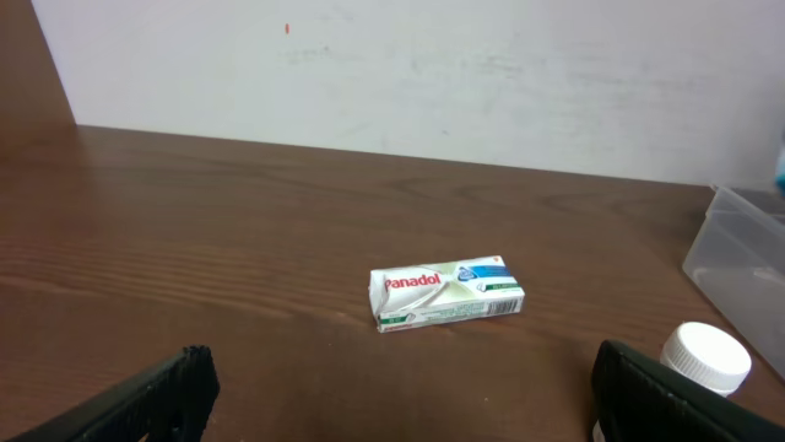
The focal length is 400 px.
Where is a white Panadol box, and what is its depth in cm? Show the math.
Position in the image: (423, 295)
Edge pixels: (370, 302), (516, 280)
Apparent size = √((516 - 370)² + (302 - 280)²) = 148 px
Actual size ≈ 12.3 cm
Depth = focal length · actual size / apparent size = 400 · 12.3 / 148 = 33.2 cm
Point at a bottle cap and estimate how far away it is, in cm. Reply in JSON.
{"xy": [704, 354], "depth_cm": 17.7}
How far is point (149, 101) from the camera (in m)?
0.60
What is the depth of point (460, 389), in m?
0.28
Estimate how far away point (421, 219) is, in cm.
46.7
